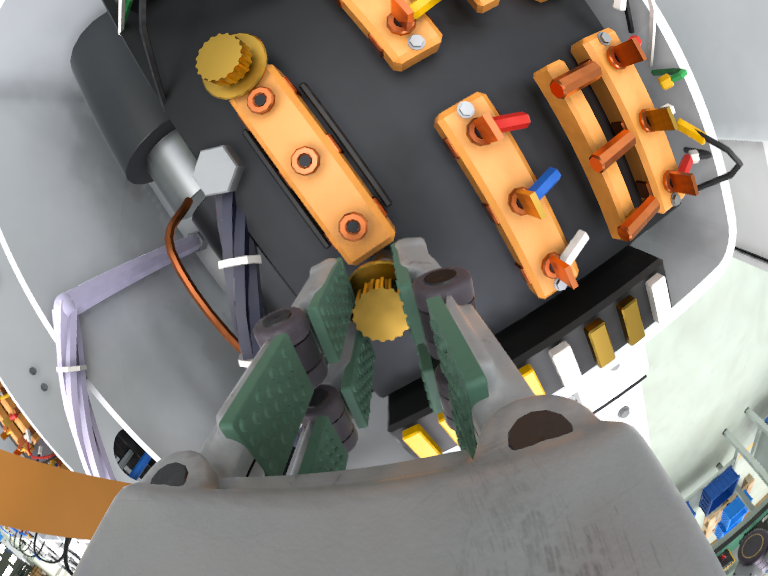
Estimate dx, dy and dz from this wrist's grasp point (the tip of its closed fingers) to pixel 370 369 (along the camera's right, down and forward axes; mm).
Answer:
(-5, 20, 8)

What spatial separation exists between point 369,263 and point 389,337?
32mm

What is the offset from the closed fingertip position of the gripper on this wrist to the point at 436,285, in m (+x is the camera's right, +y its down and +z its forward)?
(0.014, -0.014, -0.045)

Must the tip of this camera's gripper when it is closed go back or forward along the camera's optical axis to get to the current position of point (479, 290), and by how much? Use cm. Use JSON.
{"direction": "forward", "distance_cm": 5.9}

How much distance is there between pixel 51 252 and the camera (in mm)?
222

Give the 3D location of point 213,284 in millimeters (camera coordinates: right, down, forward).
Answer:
(-254, -5, 463)

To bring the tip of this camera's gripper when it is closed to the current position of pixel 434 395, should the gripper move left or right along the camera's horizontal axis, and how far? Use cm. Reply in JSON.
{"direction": "right", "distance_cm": 1.7}

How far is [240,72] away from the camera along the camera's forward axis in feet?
0.400

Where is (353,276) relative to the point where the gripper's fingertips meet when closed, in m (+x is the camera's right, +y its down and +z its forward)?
(-0.012, -0.019, 0.016)

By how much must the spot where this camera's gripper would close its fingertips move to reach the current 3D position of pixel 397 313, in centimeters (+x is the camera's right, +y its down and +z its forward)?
(0.6, -0.4, 0.5)

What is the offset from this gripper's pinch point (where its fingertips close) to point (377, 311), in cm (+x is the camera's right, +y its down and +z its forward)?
(-0.2, -0.5, 0.5)

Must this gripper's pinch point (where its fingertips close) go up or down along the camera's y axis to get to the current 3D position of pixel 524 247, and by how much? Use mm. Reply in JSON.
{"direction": "up", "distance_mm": 34}

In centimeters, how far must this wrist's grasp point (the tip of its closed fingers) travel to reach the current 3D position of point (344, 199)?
6.2

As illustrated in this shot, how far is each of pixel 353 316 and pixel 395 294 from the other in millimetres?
20

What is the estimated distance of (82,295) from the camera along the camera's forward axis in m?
0.217

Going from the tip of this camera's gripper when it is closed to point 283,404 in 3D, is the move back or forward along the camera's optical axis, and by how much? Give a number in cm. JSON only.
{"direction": "back", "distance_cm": 5.4}

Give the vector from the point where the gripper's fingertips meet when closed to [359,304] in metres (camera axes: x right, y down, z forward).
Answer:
(-0.009, -0.007, 0.004)

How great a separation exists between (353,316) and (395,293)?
20 millimetres

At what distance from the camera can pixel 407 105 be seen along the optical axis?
0.508 ft

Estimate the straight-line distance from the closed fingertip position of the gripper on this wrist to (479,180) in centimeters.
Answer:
8.1
